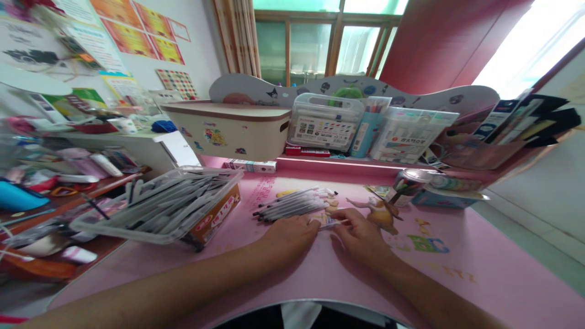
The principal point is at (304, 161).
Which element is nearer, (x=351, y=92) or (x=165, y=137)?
(x=351, y=92)

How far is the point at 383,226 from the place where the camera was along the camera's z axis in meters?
0.34

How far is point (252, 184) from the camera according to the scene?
45.5 cm

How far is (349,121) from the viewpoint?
1.106 feet

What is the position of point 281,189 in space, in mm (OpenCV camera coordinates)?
(-73, 114, 442)

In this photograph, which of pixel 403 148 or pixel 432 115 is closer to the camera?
pixel 432 115

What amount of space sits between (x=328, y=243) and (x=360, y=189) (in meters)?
0.24

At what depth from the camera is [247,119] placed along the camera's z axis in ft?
0.83

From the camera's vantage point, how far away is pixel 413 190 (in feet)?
1.18

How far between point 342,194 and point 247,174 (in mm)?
340

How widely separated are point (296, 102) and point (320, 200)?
334 mm

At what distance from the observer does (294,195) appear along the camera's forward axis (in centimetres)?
40.5

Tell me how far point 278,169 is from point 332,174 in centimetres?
21.2

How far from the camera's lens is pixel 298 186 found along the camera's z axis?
458mm

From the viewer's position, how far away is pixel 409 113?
0.28 metres

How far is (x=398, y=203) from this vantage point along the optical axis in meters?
0.39

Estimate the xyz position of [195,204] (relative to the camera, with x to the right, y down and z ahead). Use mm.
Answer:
(-166, 86, 215)

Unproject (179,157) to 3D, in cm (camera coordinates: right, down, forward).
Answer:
(-76.3, -4.2, 86.2)

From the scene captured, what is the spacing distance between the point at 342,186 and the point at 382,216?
0.15 meters

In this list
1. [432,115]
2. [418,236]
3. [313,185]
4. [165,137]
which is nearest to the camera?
[432,115]

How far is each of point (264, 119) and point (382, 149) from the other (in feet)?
0.91

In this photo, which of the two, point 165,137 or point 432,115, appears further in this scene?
point 165,137

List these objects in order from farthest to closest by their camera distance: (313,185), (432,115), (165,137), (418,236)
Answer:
(165,137), (313,185), (418,236), (432,115)
